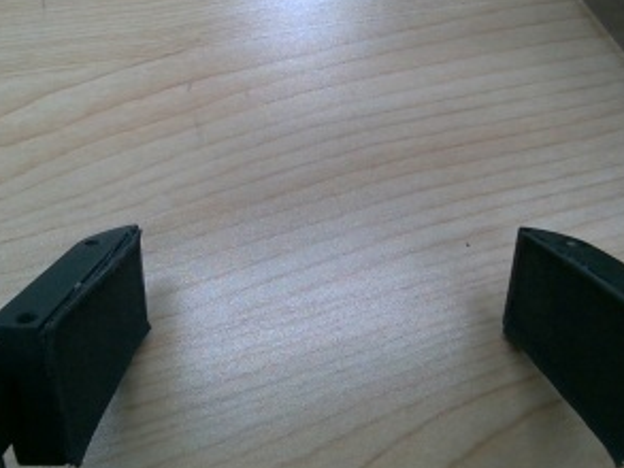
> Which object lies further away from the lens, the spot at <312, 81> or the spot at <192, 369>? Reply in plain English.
The spot at <312, 81>.
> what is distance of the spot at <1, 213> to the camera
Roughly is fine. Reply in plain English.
Close to 110 millimeters.
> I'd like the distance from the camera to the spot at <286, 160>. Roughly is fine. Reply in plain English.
The depth is 122 millimeters.
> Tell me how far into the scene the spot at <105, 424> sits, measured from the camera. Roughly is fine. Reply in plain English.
The spot at <105, 424> sits about 90 millimeters away.
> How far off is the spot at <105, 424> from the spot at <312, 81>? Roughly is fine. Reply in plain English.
Roughly 103 millimeters.
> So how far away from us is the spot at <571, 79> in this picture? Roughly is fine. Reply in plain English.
Roughly 141 millimeters from the viewpoint.
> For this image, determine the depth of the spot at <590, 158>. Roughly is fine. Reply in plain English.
128 millimeters or so.
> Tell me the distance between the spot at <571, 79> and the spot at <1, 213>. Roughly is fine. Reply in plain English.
~163 millimeters
